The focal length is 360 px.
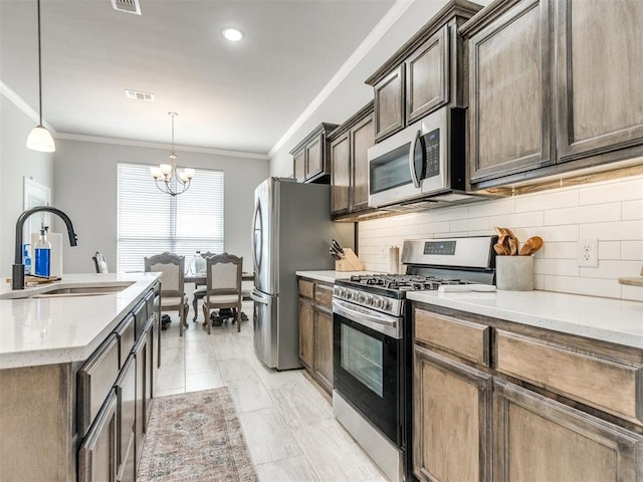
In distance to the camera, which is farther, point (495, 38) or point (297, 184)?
point (297, 184)

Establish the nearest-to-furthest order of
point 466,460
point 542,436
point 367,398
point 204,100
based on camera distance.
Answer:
point 542,436 → point 466,460 → point 367,398 → point 204,100

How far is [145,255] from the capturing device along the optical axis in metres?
6.17

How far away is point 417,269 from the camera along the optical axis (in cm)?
253

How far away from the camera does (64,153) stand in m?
5.73

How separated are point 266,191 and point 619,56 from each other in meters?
2.68

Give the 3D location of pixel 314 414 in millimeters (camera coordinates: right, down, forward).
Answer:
(-44, 1171, 2402)

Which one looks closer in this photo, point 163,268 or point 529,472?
point 529,472

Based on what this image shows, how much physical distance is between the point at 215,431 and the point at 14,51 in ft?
12.9

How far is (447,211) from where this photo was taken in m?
2.36

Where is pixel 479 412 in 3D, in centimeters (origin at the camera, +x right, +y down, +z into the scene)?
(57, 62, 129)

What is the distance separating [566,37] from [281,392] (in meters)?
2.70

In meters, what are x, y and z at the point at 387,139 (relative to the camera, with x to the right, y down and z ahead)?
(0.43, -0.67, 2.35)

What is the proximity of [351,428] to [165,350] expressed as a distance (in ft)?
8.46

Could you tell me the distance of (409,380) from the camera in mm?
1651

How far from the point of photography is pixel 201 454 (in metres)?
1.93

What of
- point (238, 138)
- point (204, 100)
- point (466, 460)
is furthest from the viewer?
point (238, 138)

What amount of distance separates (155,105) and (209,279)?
237 centimetres

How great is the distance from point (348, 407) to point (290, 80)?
3.37 metres

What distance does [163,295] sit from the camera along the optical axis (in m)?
4.60

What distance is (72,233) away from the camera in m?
1.89

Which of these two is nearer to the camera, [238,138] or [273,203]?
[273,203]

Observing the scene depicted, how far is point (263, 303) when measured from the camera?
3432mm
